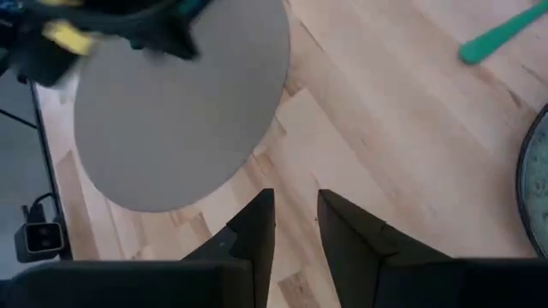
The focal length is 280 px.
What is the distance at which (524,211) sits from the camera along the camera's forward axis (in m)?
0.190

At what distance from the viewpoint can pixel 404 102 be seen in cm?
25.8

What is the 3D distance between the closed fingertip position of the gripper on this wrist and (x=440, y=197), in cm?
18.1

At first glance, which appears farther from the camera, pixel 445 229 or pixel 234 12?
pixel 234 12

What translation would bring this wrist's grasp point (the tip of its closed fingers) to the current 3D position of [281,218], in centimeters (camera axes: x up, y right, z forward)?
(-4.6, -0.1, 17.4)

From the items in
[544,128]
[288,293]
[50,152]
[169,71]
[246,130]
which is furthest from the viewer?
[50,152]

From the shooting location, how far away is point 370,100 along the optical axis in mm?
270

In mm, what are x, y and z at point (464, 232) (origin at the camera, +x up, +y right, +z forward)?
(-63, 155, 222)

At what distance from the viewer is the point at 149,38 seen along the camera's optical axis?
0.764ft

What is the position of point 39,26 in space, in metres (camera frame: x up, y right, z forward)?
(0.080, -0.145, 0.172)

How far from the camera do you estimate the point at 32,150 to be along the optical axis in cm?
47.7

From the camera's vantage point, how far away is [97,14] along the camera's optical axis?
19.1 cm

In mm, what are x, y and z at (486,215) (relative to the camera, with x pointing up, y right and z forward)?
(-48, 170, 219)

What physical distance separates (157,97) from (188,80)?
0.055 m

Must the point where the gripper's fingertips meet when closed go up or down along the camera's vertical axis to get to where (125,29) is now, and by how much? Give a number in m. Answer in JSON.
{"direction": "up", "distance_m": 0.115}

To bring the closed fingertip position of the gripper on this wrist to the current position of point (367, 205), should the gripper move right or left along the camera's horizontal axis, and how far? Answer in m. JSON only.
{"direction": "right", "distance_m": 0.077}

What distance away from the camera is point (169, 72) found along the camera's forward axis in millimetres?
382

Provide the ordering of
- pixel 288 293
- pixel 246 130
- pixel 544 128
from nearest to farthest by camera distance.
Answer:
pixel 544 128 < pixel 288 293 < pixel 246 130

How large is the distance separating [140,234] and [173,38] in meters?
0.244

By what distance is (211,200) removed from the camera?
0.320 meters

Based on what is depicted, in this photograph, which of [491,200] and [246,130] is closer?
[491,200]

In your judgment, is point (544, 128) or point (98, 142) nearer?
point (544, 128)

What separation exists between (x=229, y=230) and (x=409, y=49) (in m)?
0.269

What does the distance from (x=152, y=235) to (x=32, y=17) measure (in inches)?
10.01

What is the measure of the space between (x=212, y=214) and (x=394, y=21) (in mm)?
278

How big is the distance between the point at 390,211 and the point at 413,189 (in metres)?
0.028

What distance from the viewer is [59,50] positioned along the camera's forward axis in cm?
18.0
